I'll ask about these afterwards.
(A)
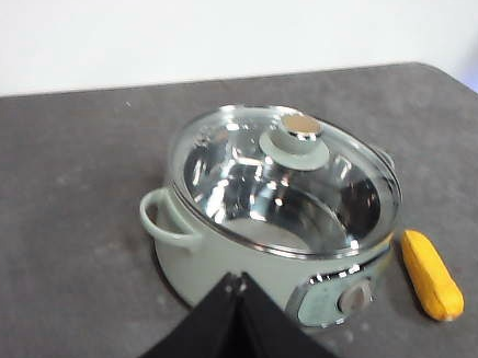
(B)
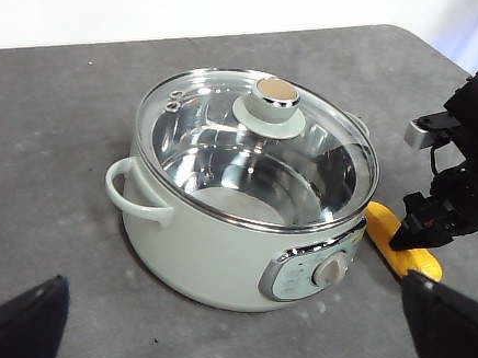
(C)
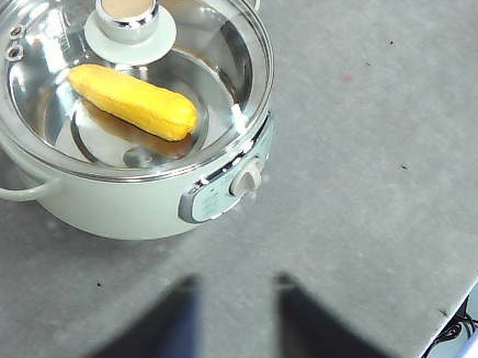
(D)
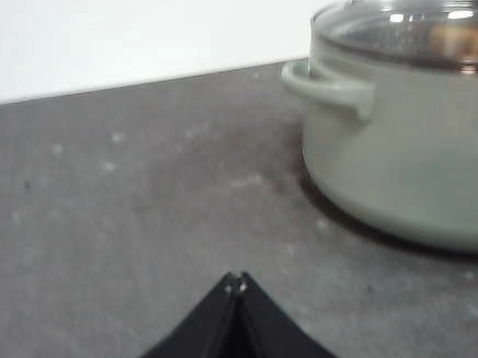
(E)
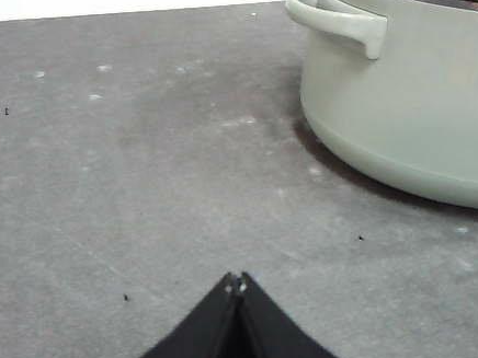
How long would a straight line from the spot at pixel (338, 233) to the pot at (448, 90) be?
~105 mm

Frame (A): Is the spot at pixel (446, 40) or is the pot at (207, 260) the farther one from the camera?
The spot at pixel (446, 40)

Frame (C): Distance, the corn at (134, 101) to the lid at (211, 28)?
~106 mm

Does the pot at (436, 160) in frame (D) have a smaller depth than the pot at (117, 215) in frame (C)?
Yes

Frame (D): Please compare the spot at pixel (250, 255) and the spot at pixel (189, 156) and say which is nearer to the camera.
The spot at pixel (250, 255)

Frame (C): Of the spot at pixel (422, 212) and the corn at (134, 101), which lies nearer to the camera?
The corn at (134, 101)

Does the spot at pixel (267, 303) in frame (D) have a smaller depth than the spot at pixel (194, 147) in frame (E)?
Yes

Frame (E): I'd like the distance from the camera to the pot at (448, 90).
~280 mm

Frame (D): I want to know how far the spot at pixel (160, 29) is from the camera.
~724 mm

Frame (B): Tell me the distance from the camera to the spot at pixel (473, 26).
~1370 mm

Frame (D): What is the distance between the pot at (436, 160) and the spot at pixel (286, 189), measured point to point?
~157 mm

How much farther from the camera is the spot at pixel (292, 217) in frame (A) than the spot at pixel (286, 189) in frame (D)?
164 mm

